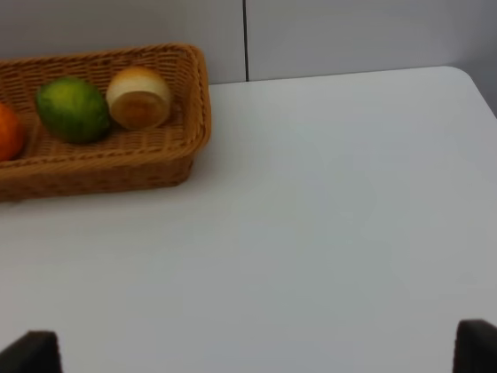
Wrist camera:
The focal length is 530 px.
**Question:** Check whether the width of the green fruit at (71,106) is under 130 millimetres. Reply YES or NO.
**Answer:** YES.

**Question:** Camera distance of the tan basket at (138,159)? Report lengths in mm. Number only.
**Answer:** 486

